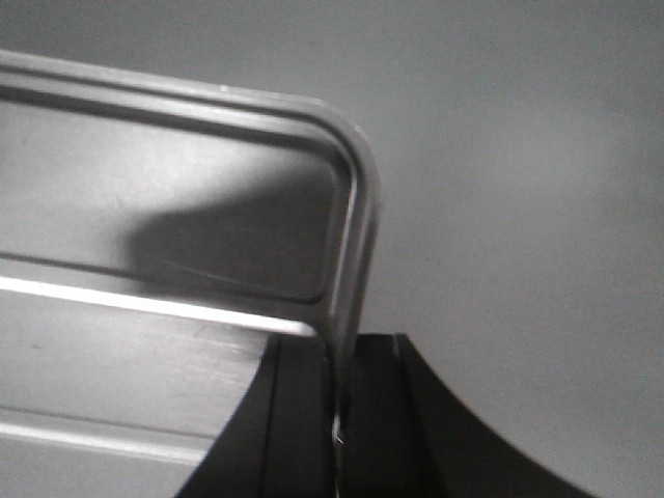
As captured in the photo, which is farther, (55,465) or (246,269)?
(55,465)

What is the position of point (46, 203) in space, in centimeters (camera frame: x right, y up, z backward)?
(-6.8, 0.7, -12.4)

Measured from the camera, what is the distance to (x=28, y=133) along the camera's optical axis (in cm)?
12.0

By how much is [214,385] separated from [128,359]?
0.079ft

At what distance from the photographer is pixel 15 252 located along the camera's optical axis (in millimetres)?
126

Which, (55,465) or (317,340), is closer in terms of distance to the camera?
(317,340)

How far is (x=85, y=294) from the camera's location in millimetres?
127

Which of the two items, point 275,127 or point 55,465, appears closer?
point 275,127

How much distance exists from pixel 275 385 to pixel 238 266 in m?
0.037

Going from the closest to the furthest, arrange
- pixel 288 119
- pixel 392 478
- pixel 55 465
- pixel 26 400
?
1. pixel 392 478
2. pixel 288 119
3. pixel 26 400
4. pixel 55 465

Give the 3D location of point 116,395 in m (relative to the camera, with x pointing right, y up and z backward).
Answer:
(-0.059, -0.045, -0.142)

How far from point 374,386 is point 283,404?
0.017 m

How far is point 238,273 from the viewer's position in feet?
0.406

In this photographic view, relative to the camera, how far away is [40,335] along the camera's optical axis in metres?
0.137

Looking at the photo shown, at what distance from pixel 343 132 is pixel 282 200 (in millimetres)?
21

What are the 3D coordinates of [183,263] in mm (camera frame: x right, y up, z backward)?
(-35, -7, -123)

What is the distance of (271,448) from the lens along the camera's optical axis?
77 mm

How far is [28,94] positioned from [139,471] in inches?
5.67

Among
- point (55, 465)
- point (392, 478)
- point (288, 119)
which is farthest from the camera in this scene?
point (55, 465)

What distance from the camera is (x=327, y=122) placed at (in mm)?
110

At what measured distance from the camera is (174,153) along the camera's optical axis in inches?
4.69

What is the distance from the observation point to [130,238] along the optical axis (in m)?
0.124
